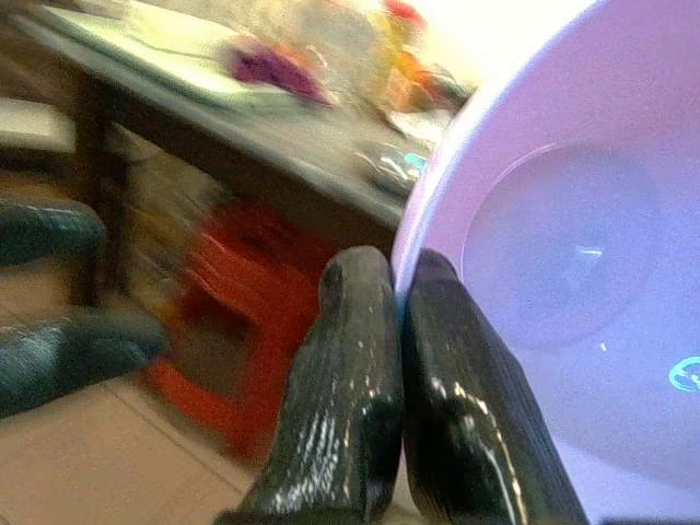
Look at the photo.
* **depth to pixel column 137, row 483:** 88.0 cm
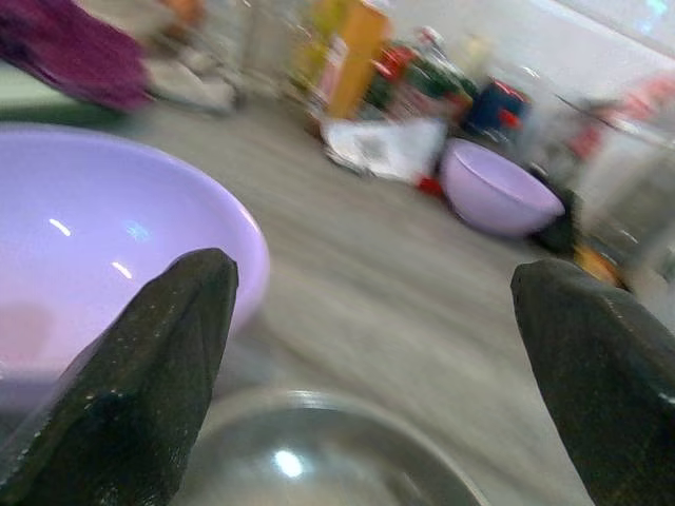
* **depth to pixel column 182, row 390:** 6.9 cm
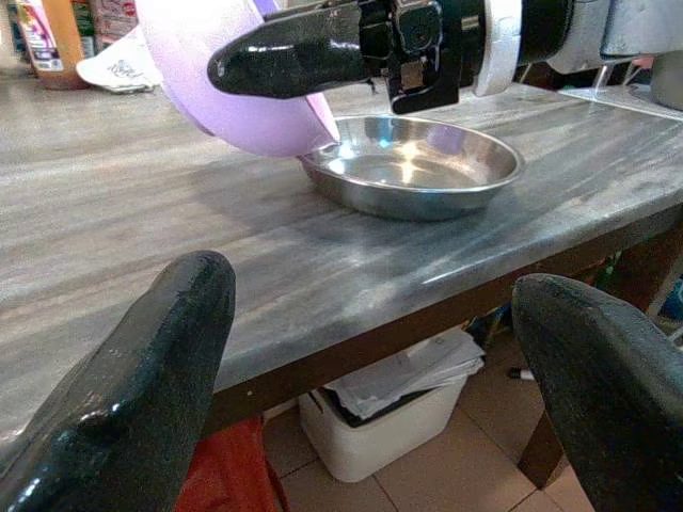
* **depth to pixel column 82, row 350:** 16.1 cm
